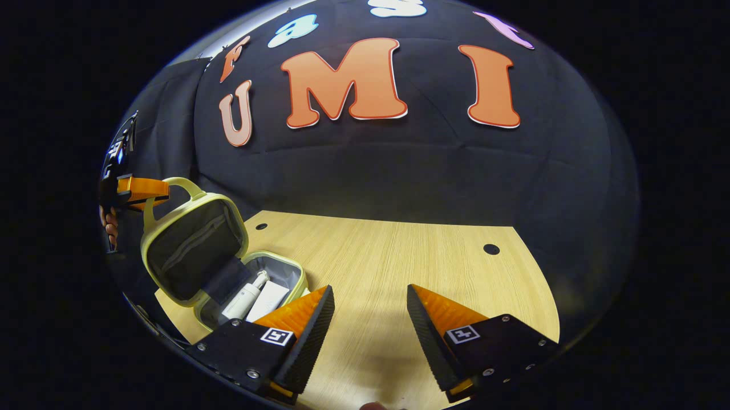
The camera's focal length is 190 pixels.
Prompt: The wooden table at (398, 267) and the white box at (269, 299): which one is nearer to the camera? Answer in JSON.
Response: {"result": "white box"}

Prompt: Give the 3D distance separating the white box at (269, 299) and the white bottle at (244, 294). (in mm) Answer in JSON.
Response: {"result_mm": 60}

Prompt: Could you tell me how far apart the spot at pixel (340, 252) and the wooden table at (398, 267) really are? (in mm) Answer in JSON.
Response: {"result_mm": 173}

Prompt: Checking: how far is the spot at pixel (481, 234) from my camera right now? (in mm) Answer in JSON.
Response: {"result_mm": 506}

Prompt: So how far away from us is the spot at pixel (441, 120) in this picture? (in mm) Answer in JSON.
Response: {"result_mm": 364}

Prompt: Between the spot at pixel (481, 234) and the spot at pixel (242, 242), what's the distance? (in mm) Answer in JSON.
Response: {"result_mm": 692}

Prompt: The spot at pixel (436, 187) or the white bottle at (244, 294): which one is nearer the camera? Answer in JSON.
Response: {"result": "white bottle at (244, 294)"}

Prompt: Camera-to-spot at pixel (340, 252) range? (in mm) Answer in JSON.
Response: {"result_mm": 505}

